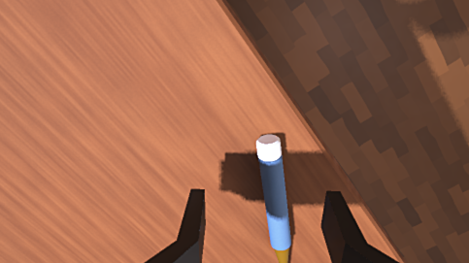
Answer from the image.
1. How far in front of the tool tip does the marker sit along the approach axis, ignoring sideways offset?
21 mm.
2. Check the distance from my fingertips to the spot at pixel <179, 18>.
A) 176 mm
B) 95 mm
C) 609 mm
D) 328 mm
B) 95 mm
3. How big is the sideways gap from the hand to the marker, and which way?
Right: 8 mm.
